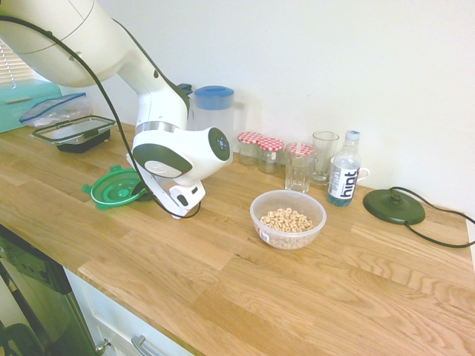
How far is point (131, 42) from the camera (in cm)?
41.6
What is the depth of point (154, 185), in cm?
67.8
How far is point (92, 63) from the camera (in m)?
0.327
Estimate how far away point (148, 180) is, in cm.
68.1
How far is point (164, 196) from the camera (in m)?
0.681
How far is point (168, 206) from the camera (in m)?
0.694
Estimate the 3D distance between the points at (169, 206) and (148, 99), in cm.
26.6
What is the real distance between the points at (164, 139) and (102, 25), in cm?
20.5
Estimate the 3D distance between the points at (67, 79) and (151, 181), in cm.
36.5
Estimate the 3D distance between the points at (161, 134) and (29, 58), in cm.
21.9
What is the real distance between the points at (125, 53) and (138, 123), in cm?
16.3
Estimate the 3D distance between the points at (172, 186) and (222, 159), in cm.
14.3
